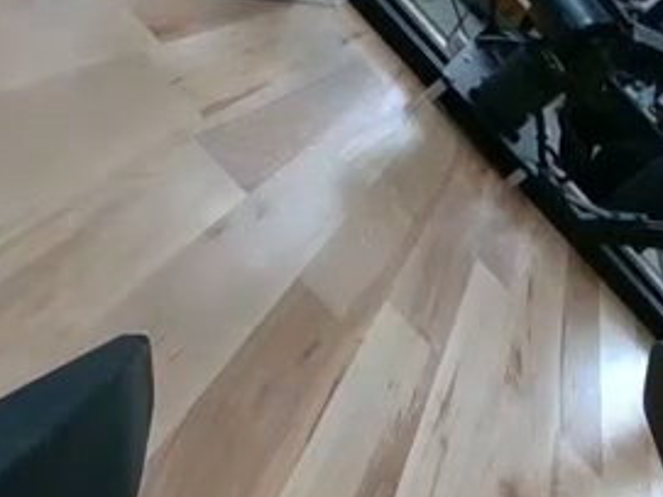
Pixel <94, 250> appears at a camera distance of 30.6cm.
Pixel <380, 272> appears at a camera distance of 47.1cm.
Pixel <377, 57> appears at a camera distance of 74.4cm.
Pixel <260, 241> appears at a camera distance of 40.0cm.
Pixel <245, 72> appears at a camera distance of 51.3cm.
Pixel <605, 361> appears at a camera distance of 66.4cm.
